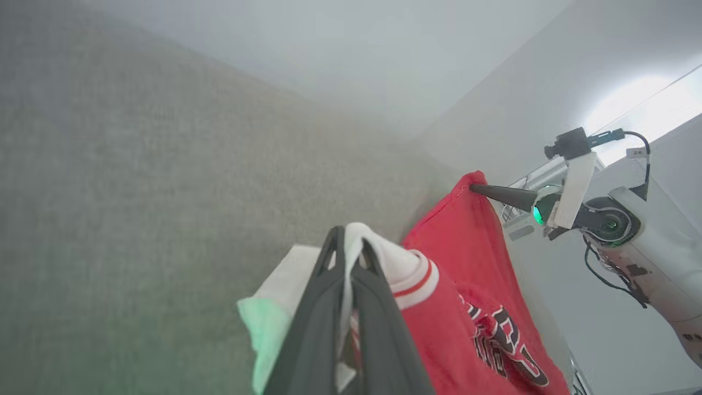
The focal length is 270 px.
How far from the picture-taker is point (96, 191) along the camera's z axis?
0.427 feet

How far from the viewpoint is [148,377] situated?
106 millimetres

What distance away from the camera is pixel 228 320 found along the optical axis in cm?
13.5

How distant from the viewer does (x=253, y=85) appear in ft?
0.861

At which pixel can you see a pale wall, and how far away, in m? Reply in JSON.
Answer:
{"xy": [384, 55], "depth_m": 0.490}

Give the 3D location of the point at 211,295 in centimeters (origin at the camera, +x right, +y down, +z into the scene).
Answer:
(-7.0, 5.4, 13.7)

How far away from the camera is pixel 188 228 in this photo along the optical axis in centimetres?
14.8

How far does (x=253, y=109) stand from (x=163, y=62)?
0.247 ft

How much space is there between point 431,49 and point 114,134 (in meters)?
0.517

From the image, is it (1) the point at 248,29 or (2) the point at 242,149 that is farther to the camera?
(1) the point at 248,29

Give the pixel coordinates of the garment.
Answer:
(466,235)

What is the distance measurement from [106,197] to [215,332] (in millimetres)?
87

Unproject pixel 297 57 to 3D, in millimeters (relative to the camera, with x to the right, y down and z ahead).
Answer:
(-87, -223, 448)

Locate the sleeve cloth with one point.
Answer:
(384,264)

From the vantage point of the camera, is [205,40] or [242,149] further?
[205,40]

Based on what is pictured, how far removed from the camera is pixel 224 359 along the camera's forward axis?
0.125 meters

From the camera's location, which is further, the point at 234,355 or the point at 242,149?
the point at 242,149

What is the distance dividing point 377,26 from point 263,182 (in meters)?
0.376

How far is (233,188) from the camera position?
7.04 inches

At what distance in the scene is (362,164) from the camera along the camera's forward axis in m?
0.301
